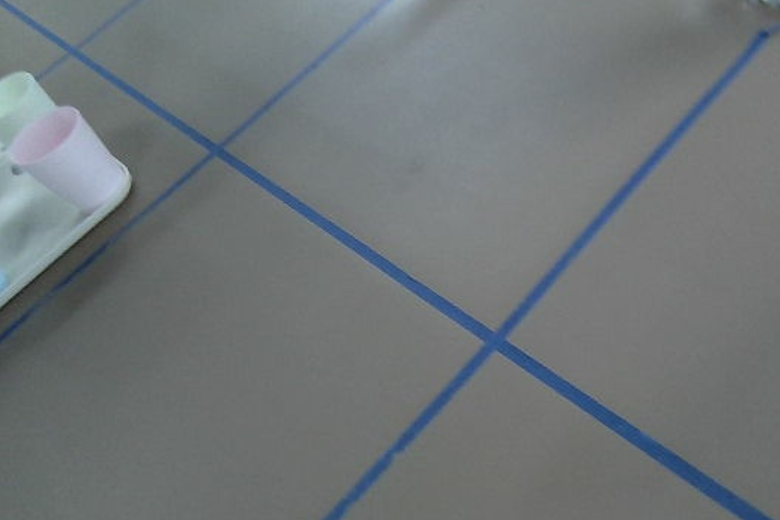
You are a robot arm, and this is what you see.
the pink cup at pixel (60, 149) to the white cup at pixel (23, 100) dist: 13 cm
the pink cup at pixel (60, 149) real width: 6 cm
